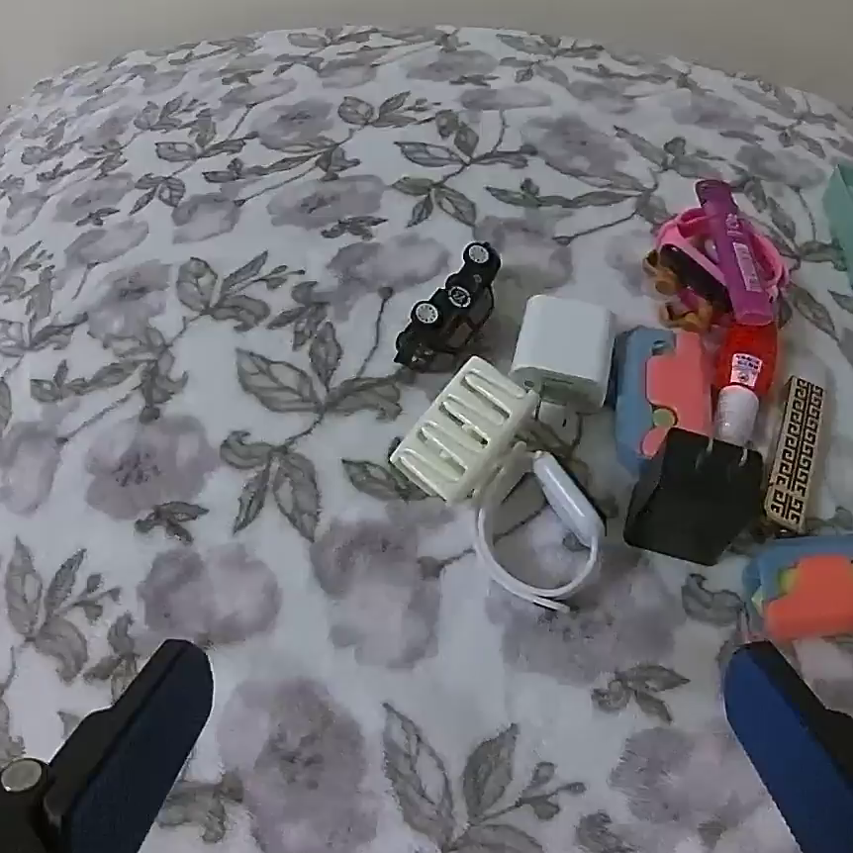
Prompt: length the cream slatted clip at (x=464, y=432) please
(A) 5.0 cm (B) 2.7 cm (C) 9.2 cm (D) 1.5 cm
Response: A

Prompt: Measure the cream slatted clip at (x=464, y=432) to the white charger at (x=563, y=343), straight line.
(A) 7.0 cm (B) 5.0 cm (C) 3.5 cm (D) 9.9 cm
Response: A

Prompt: How much distance separates the camera from the white charger at (x=563, y=343)?
(A) 65.2 cm (B) 16.0 cm (C) 40.8 cm (D) 25.6 cm
Response: D

